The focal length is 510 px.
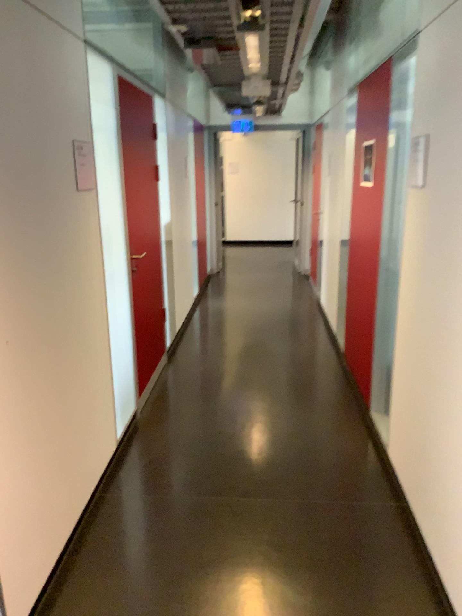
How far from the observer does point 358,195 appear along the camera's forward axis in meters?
3.70

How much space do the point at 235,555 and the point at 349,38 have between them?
4.35 m

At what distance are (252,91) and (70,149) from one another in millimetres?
2977

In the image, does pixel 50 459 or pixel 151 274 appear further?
pixel 151 274

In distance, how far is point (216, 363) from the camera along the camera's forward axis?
4293mm

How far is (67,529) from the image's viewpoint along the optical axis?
2082 mm

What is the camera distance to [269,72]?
372cm

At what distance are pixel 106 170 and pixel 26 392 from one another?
1.22 m

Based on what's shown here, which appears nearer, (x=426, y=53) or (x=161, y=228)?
(x=426, y=53)

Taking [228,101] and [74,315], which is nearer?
[74,315]

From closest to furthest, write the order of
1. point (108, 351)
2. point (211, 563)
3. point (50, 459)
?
point (50, 459) < point (211, 563) < point (108, 351)

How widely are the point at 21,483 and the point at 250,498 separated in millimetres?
1199

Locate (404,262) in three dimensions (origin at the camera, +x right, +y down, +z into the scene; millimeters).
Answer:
(772, -173, 2258)

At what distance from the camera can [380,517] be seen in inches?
93.7

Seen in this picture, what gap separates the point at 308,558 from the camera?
83.9 inches

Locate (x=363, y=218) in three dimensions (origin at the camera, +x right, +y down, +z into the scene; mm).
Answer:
(944, -582, 3607)

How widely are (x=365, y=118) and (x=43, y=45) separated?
93.8 inches

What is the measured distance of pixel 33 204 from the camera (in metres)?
1.82

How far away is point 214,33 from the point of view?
9.63 ft

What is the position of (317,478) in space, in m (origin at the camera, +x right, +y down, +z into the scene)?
(0.46, 0.93, 2.67)

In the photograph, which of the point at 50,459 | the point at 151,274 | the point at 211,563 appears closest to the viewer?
the point at 50,459

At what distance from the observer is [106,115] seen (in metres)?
2.56

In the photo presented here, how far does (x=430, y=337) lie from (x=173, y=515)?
4.68 feet
